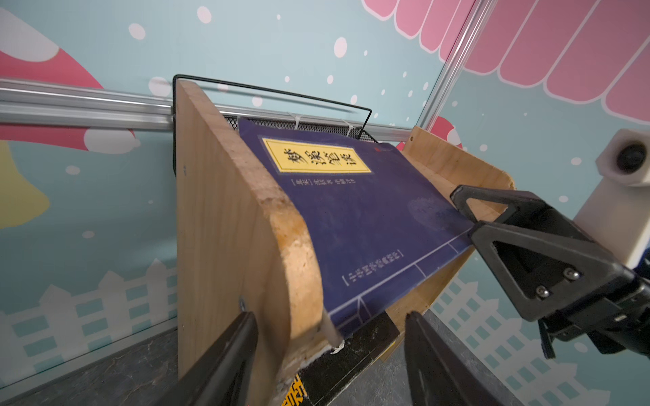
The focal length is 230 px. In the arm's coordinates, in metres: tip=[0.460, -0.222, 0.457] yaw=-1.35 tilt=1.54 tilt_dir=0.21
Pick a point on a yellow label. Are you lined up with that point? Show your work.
Yellow label: pixel (296, 157)
Going straight down, the gripper lands at: (327, 327)
Offset right in the picture ≈ -0.031 m
Offset up in the picture ≈ 0.110 m
Picture right, in the arm's axes = (cos(yaw), sin(yaw)) = (cos(-1.35), sin(-1.35)) = (0.219, -0.976)
Picture up, in the arm's axes = (-sin(yaw), cos(yaw)) = (0.976, 0.219)
Move = offset right · picture right + offset up · picture up = -0.031 · (0.219, -0.976) + 0.110 · (0.976, 0.219) = (0.101, 0.054) m
Goal = tip + move = (0.460, -0.222) + (0.101, 0.054) = (0.561, -0.168) m
Distance to move = √(0.101² + 0.054²) = 0.115 m
Lined up (within 0.02 m)? 0.115 ≥ 0.02, so no
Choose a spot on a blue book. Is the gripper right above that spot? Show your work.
Blue book: pixel (387, 230)
Going straight down, the gripper lands at: (327, 327)
Offset right in the picture ≈ 0.041 m
Offset up in the picture ≈ 0.067 m
Picture right, in the arm's axes = (cos(yaw), sin(yaw)) = (cos(-1.35), sin(-1.35)) = (0.219, -0.976)
Picture up, in the arm's axes = (-sin(yaw), cos(yaw)) = (0.976, 0.219)
Move = offset right · picture right + offset up · picture up = 0.041 · (0.219, -0.976) + 0.067 · (0.976, 0.219) = (0.074, -0.025) m
Goal = tip + move = (0.460, -0.222) + (0.074, -0.025) = (0.534, -0.247) m
Distance to move = √(0.074² + (-0.025)²) = 0.078 m
Lined up (within 0.02 m)? 0.078 ≥ 0.02, so no
